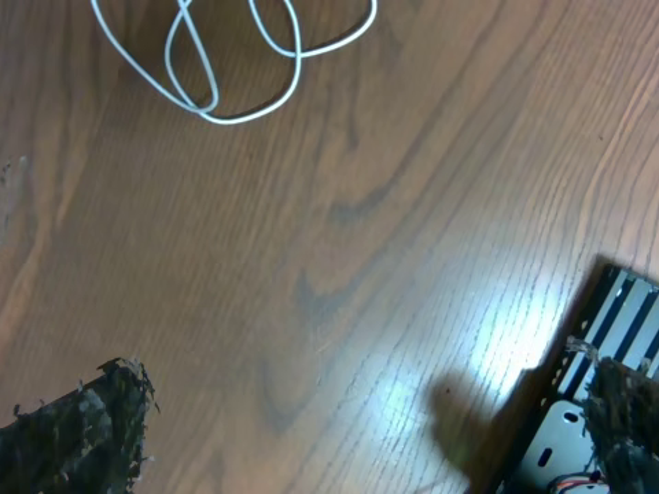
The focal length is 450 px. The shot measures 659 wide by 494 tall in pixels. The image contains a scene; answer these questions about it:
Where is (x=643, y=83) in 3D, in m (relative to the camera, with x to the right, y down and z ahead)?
(0.226, -0.118, 0.305)

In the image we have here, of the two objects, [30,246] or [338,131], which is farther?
[30,246]

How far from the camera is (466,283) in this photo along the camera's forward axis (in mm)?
330

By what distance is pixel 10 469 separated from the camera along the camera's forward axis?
0.065 m

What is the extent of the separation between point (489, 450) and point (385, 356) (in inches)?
4.48

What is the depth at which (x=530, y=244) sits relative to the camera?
12.75 inches

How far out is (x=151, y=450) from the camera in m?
0.363

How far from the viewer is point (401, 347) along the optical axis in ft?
1.114

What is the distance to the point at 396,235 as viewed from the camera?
330 millimetres

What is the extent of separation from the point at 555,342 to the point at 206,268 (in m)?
0.272

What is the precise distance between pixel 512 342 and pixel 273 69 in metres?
0.270

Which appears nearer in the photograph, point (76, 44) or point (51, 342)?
point (76, 44)

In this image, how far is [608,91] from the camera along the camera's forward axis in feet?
1.009

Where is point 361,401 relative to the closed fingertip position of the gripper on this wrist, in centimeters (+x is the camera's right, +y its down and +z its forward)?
(2.0, 8.6, 25.2)

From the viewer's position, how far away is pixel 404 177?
0.325 metres

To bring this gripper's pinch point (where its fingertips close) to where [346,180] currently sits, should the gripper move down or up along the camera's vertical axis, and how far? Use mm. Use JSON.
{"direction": "up", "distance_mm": 83}

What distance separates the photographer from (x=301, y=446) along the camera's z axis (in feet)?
1.161

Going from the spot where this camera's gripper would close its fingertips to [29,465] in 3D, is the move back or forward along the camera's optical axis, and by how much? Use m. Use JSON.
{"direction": "back", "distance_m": 0.027}

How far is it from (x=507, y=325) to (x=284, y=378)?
0.176m

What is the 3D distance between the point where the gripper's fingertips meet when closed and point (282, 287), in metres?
0.249

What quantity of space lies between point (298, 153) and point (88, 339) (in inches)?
8.59

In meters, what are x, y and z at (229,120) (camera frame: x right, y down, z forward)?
(-0.072, -0.092, 0.327)

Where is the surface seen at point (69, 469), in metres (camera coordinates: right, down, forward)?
(-0.044, 0.038, 0.077)

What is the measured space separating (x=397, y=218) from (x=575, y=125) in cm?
14.6

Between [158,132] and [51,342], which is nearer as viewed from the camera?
[158,132]
